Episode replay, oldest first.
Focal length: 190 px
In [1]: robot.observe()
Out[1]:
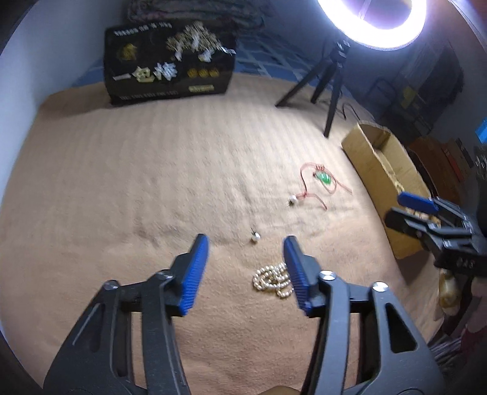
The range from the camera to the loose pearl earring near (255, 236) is 199 millimeters.
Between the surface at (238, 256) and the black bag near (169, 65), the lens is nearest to the surface at (238, 256).
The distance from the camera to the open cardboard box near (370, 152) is 259 millimeters.
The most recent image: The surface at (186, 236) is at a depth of 187 millimeters.
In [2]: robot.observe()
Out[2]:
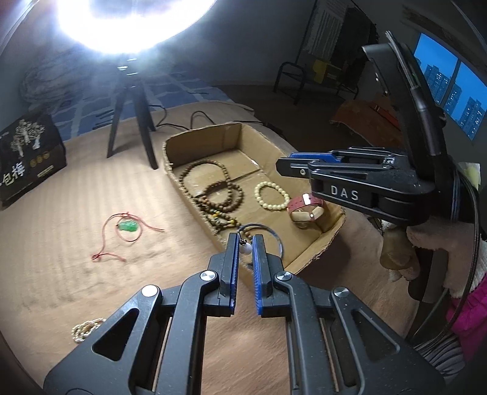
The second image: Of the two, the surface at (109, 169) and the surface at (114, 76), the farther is the surface at (114, 76).
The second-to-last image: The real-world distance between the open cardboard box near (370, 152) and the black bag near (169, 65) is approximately 371 millimeters.
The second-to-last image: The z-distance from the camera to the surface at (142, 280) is 150 millimeters.
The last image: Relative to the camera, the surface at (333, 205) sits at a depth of 257 millimeters.
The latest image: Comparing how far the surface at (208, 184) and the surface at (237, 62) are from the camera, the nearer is the surface at (208, 184).
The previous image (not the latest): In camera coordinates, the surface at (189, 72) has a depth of 270 millimeters.
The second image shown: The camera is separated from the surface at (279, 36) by 1427 millimeters.
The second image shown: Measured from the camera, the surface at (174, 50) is 1133 millimeters away.
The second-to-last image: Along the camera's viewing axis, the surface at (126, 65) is 210 millimeters out.
